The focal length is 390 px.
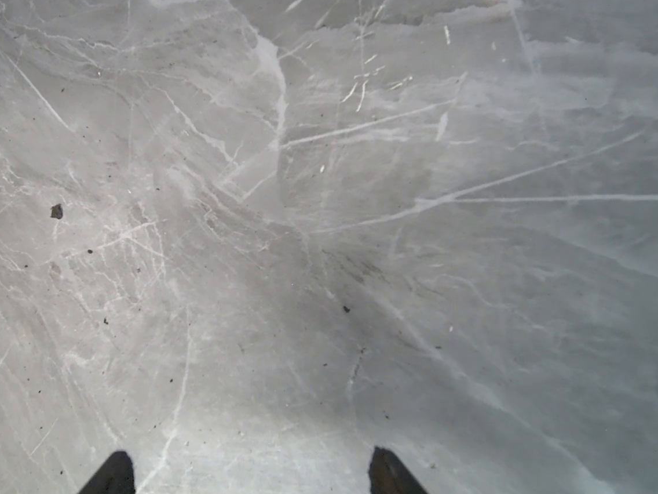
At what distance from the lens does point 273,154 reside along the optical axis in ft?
0.563

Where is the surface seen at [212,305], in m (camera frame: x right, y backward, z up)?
(-0.052, -0.163, -0.024)

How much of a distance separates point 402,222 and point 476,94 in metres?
0.056

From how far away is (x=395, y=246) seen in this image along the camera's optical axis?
16.3 centimetres

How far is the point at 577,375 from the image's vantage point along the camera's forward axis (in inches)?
6.04

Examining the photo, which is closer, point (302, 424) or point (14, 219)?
point (302, 424)

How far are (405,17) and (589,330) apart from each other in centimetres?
13.3

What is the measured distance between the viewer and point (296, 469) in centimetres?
15.3

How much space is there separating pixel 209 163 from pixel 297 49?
0.063 m

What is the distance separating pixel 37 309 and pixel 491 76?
0.225 metres

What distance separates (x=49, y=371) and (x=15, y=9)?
0.635ft

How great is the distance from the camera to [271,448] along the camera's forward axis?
154 mm

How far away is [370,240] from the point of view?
16.4cm

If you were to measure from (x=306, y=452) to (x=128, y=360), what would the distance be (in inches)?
3.36

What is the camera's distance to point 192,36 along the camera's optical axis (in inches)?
7.21

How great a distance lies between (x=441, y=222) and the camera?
0.536ft

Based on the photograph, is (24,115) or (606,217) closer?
(606,217)

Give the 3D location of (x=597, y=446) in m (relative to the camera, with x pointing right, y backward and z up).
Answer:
(0.086, -0.150, -0.062)

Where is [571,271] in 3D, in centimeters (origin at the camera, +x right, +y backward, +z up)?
(8.3, -15.8, -0.8)

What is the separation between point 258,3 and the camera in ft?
0.601
